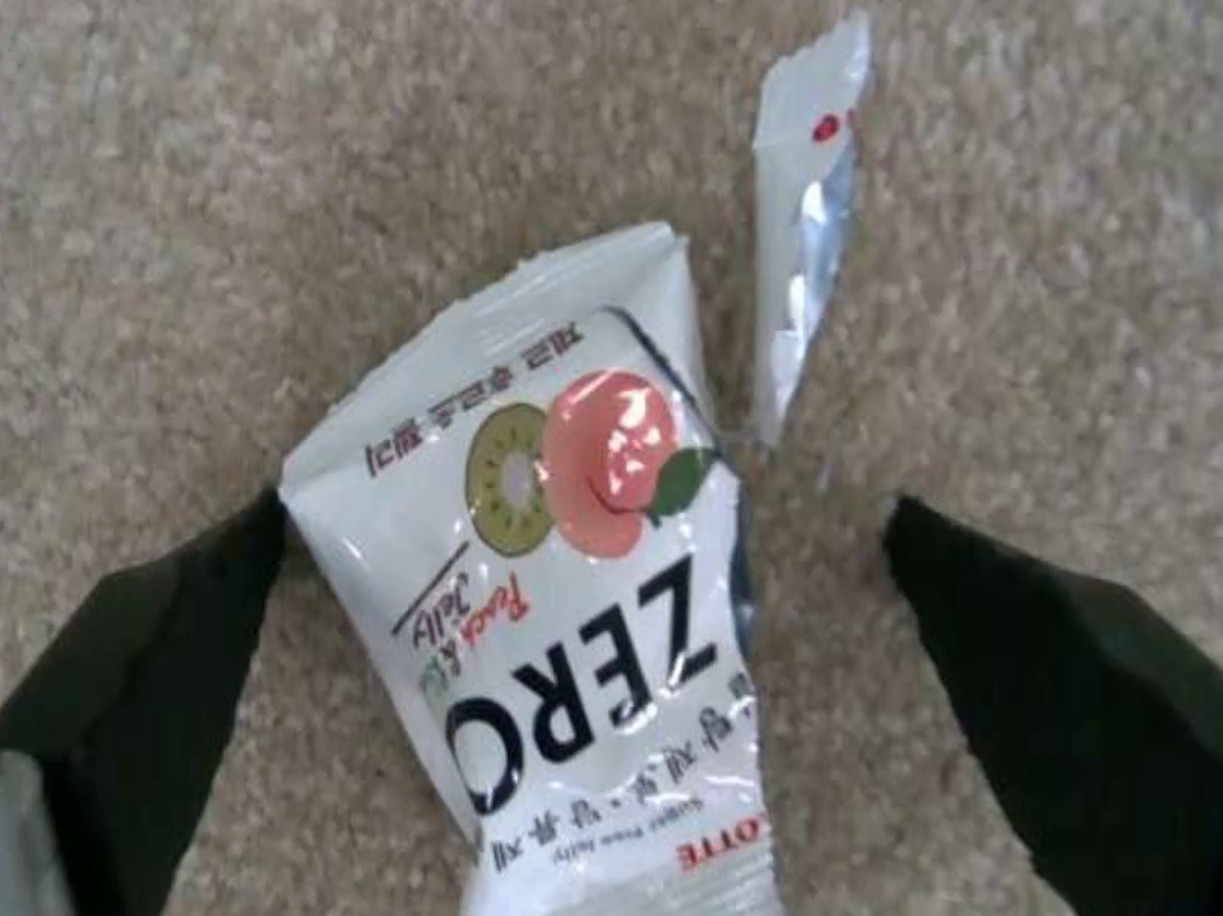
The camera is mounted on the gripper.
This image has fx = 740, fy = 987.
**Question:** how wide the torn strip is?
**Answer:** 1.3 centimeters

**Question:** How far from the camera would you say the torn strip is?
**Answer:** 10.7 centimeters

